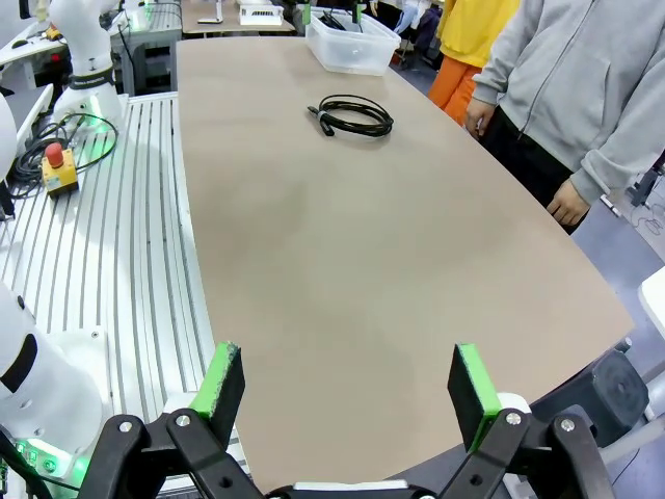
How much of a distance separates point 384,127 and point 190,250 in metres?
0.412

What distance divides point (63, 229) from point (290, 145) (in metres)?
0.464

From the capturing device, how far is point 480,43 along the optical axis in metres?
1.700

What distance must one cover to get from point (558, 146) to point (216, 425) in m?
0.949

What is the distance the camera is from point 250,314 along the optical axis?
0.379 m

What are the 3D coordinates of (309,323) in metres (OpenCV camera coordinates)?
(-0.026, 0.067, 0.385)

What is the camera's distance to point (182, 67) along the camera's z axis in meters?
0.807

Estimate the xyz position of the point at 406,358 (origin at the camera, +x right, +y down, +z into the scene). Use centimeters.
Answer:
(7.5, 10.2, 37.5)

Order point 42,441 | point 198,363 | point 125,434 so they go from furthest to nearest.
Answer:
point 198,363
point 42,441
point 125,434

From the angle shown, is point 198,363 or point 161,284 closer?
point 198,363

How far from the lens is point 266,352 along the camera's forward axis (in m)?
0.353

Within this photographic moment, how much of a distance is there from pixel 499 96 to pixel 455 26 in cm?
114.4

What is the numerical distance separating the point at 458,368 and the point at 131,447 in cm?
10.5

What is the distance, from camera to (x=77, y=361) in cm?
42.4

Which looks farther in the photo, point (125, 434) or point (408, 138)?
point (408, 138)

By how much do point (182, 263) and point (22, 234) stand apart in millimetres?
373

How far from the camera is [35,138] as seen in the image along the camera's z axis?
2.421 ft

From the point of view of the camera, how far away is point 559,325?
17.27 inches

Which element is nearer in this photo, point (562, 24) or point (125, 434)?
point (125, 434)

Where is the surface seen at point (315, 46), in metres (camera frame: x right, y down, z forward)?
(-0.052, -0.589, 0.930)

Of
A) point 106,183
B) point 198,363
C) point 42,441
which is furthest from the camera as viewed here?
point 106,183

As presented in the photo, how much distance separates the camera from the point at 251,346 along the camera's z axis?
0.355m

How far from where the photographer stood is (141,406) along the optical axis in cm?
42.0
